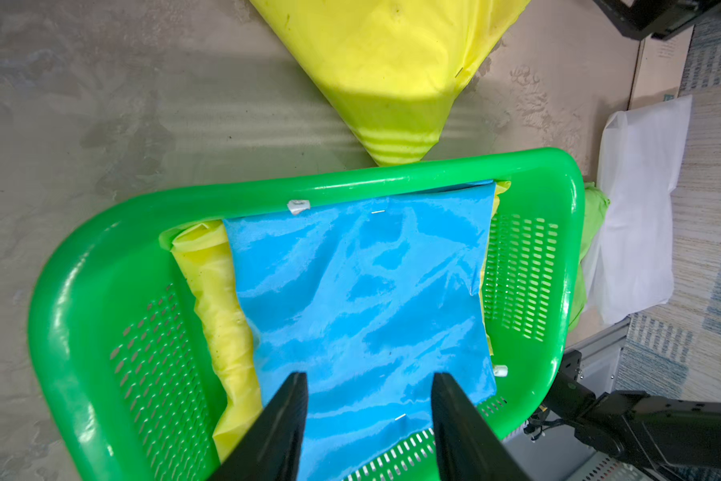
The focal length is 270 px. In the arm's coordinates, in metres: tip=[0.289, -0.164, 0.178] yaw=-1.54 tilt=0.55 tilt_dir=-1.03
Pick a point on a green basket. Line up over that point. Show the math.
Green basket: at (121, 359)
Where the gripper would land: (303, 280)
Gap right in the image ≈ -0.094 m
Gap up in the image ≈ -0.014 m
Image right, in the arm's axes = (cos(yaw), sin(yaw)) = (cos(-1.54), sin(-1.54)) = (0.031, -1.000)
Image up, in the arm's axes = (-sin(yaw), cos(yaw)) = (1.000, 0.031)
Move = gap right · image right + gap up · image up = -0.094 · (0.031, -1.000) + (-0.014) · (1.000, 0.031) = (-0.017, 0.094) m
New position = tip + move = (0.289, -0.164) + (-0.017, 0.094) = (0.272, -0.070) m
Length of the move = √((-0.017)² + 0.094²) = 0.096 m
Lined up before the move (within 0.02 m)? 0.096 ≥ 0.02, so no
